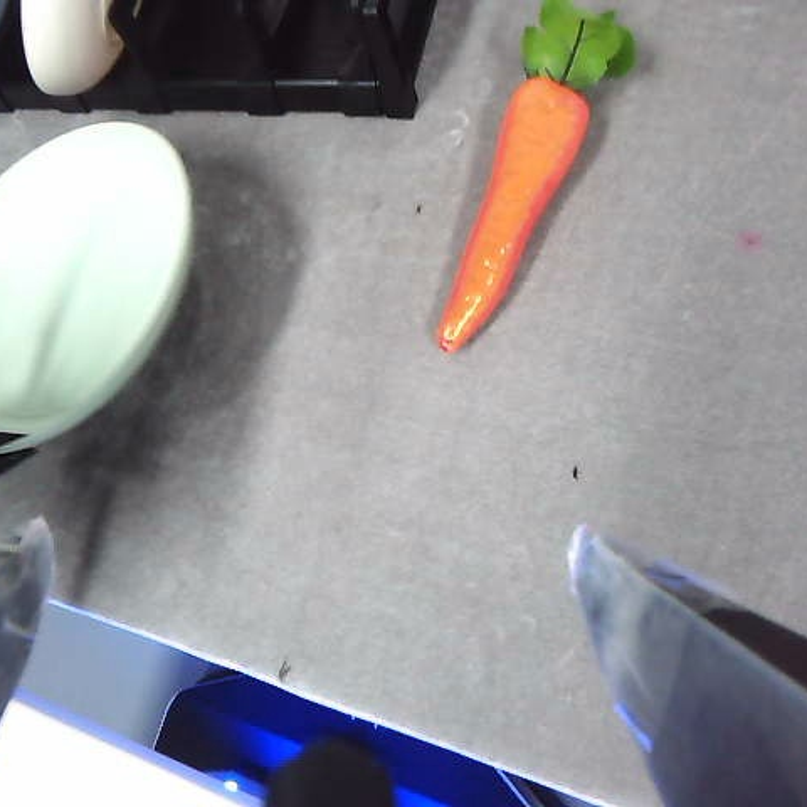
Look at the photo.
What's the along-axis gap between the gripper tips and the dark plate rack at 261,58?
36.3 cm
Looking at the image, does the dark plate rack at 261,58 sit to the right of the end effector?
no
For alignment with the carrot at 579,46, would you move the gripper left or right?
right
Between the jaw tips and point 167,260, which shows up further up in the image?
point 167,260
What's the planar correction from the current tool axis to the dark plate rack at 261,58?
left 3.1 cm, up 9.8 cm
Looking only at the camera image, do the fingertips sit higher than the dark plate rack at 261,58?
no
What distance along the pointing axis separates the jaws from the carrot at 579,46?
28.2 cm
